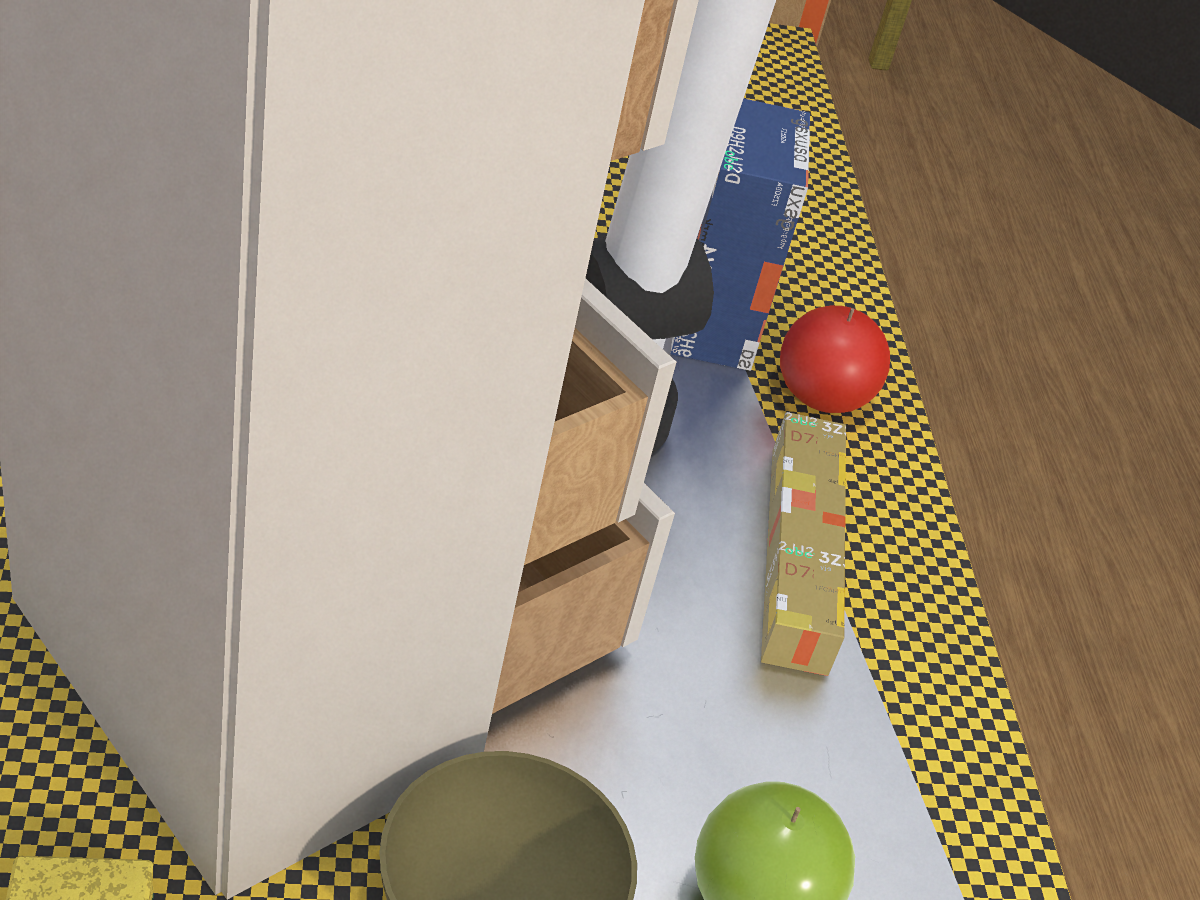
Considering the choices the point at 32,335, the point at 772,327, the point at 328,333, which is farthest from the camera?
the point at 772,327

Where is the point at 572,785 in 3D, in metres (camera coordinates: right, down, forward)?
(-0.015, 0.180, 0.912)

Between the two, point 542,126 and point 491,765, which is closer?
point 542,126

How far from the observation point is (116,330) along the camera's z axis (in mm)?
708

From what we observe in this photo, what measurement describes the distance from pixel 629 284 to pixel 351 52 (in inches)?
20.46

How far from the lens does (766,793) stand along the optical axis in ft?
2.904

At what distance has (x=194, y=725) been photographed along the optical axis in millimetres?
803

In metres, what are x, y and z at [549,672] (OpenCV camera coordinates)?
(-0.029, 0.129, 0.983)

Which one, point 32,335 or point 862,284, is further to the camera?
point 862,284

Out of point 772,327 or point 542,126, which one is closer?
point 542,126

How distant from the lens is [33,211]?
738mm

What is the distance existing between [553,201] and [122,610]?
1.047ft

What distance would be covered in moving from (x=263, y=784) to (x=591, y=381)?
0.259 metres

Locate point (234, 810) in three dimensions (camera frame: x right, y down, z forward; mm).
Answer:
(-176, 174, 816)

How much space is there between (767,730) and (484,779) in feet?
0.617

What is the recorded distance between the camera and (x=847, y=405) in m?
1.203

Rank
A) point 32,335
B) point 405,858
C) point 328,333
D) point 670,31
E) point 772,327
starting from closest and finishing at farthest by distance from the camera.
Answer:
1. point 328,333
2. point 670,31
3. point 32,335
4. point 405,858
5. point 772,327

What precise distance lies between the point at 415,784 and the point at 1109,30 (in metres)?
2.959

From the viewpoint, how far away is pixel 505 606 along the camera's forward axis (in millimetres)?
860

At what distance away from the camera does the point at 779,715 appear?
1020 millimetres

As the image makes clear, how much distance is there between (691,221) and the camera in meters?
1.037

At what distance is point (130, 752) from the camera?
90.1 cm

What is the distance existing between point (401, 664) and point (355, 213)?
0.963 ft
